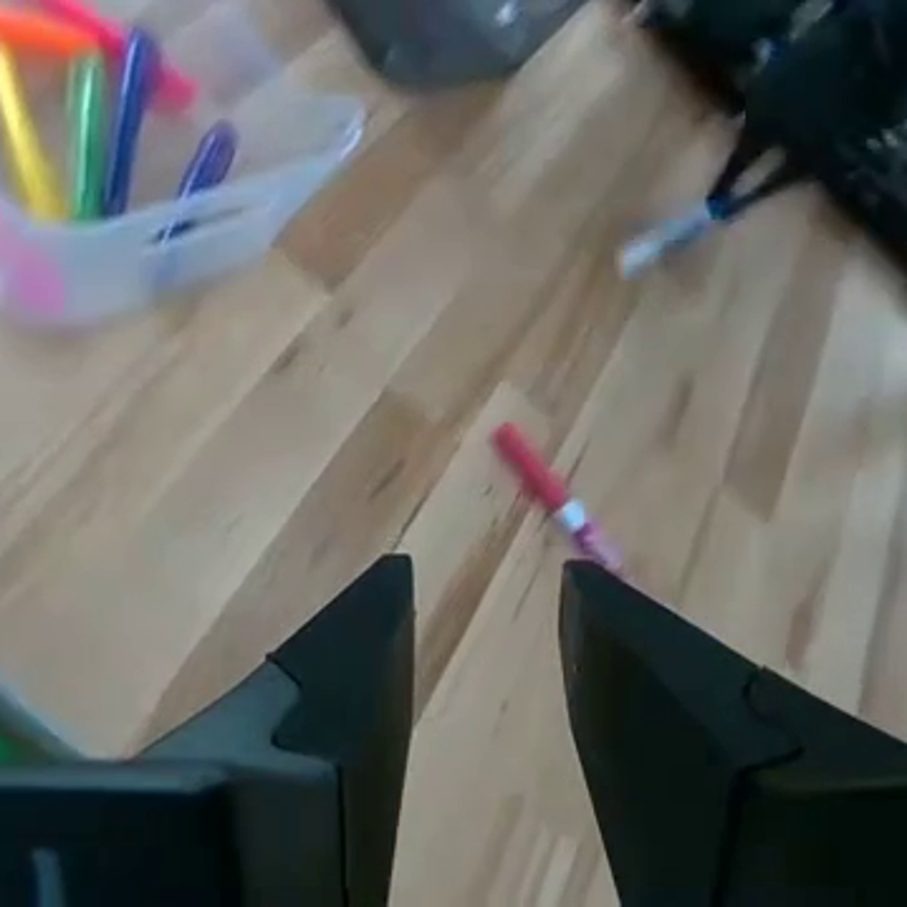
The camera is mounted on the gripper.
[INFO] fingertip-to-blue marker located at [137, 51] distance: 33.4 centimetres
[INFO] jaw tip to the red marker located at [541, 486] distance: 28.1 centimetres
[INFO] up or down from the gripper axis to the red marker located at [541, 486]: Down
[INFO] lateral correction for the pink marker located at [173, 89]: Left: 12.5 centimetres
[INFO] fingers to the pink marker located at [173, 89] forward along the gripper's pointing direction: 30.0 centimetres
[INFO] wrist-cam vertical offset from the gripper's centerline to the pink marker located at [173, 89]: Up: 8.7 centimetres
